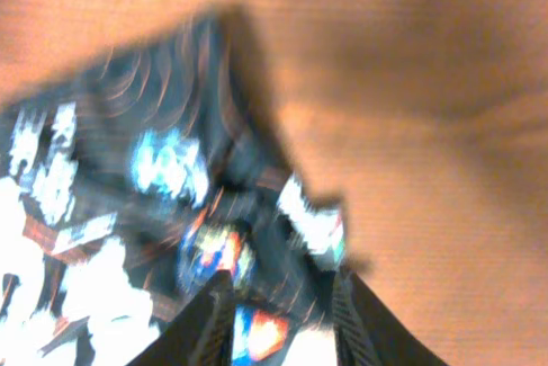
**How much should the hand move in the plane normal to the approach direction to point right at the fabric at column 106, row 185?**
Left 10.7 centimeters, down 3.3 centimeters.

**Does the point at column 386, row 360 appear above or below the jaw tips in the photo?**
Below.

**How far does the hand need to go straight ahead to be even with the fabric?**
12.3 centimeters.

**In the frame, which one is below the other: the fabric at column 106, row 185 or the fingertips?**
The fingertips.

